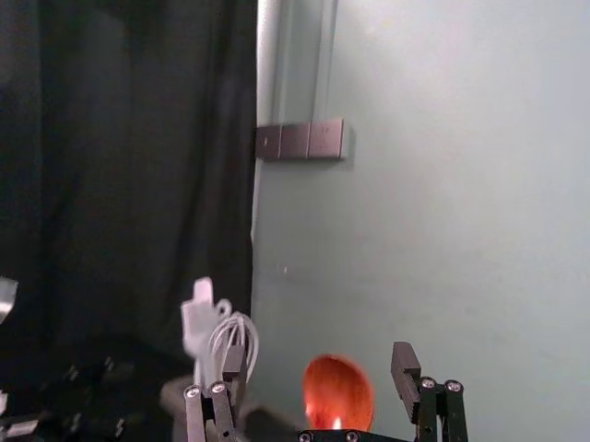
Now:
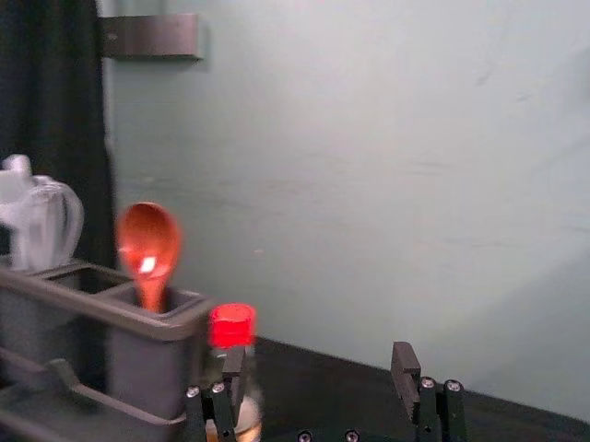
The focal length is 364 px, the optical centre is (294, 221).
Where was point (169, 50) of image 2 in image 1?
[315, 152]
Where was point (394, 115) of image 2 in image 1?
[571, 219]
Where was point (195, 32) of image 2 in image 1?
[342, 136]
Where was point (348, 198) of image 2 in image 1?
[509, 310]
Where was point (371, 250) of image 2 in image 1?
[543, 378]
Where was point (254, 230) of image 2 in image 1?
[393, 334]
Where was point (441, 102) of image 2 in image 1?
out of view
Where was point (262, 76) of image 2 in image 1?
[407, 175]
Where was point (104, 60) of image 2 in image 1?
[256, 161]
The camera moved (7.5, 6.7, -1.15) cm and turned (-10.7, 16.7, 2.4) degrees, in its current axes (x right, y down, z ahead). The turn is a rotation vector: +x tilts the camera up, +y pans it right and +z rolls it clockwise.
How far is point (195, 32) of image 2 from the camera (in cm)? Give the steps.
In image 1: (342, 136)
Lens distortion: small
Without the rotation = (342, 136) rotated by (10.7, -16.7, -2.4) degrees = (229, 59)
Parallax in x = 229 - 195 = 34 px
Pixels from centre = 229 - 294 = -65 px
Depth = (focal length * move right - pixels from centre * move ahead) / parallax = (364 * 7.5 - (-65) * (-1.15)) / 34 = (2730 - 74.75) / 34 = 2655.25 / 34 = 78.1 cm
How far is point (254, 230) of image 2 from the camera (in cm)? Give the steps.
In image 1: (393, 334)
Lens distortion: small
Without the rotation = (393, 334) rotated by (10.7, -16.7, -2.4) degrees = (286, 258)
Parallax in x = 286 - 254 = 32 px
Pixels from centre = 286 - 294 = -8 px
Depth = (focal length * move right - pixels from centre * move ahead) / parallax = (364 * 7.5 - (-8) * (-1.15)) / 32 = (2730 - 9.2) / 32 = 2720.8 / 32 = 85.0 cm
